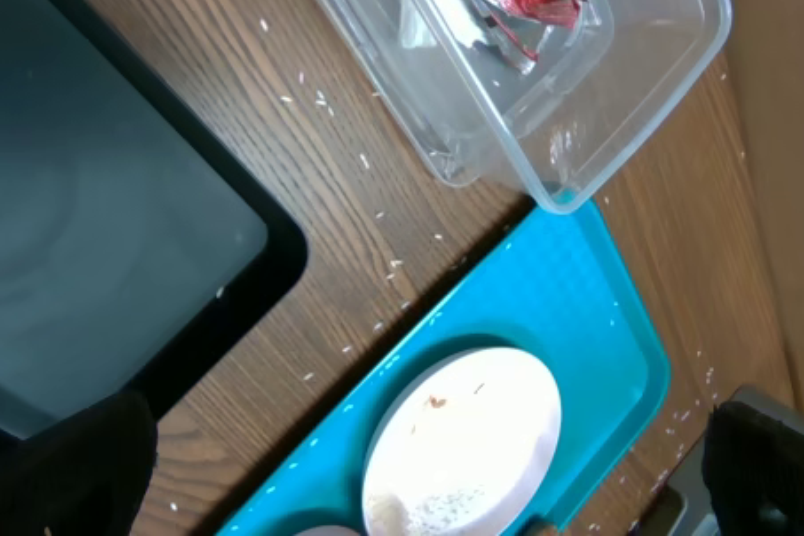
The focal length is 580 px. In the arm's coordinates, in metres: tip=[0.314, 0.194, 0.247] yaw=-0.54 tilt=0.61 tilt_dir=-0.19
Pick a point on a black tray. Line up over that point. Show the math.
Black tray: at (39, 252)
Where the gripper would land: (166, 175)
Offset right in the picture ≈ -0.061 m
Offset up in the picture ≈ -0.033 m
Picture right, in the arm's axes = (cos(yaw), sin(yaw)) = (cos(-0.54), sin(-0.54)) = (0.858, -0.514)
Picture up, in the arm's axes = (-sin(yaw), cos(yaw)) = (0.514, 0.858)
Move = offset right × picture right + offset up × picture up = -0.061 × (0.858, -0.514) + (-0.033) × (0.514, 0.858) = (-0.069, 0.003) m
Goal = tip + move = (0.314, 0.194) + (-0.069, 0.003) = (0.245, 0.197) m
Length of the move = √((-0.069)² + 0.003²) = 0.069 m
Lined up before moving (within 0.02 m)? 0.069 ≥ 0.02, so no
